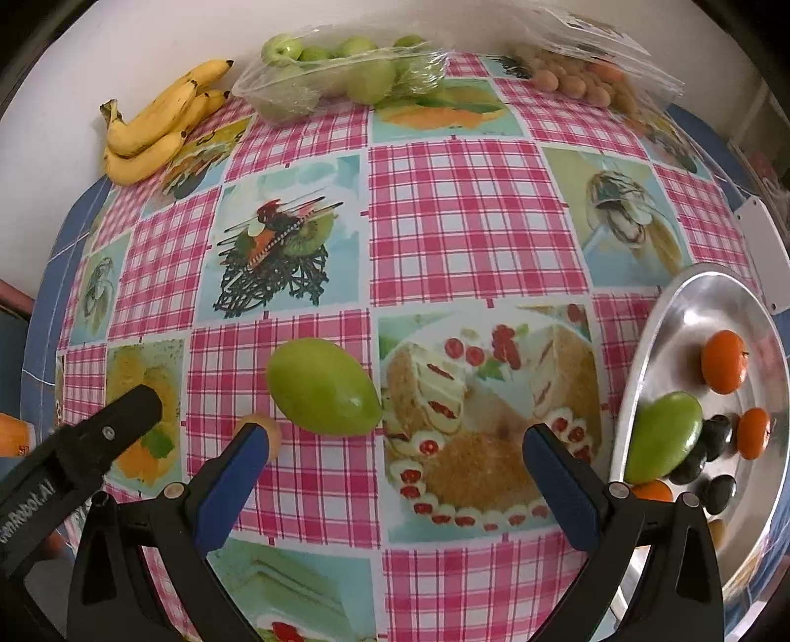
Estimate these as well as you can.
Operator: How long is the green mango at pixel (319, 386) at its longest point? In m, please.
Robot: 0.054 metres
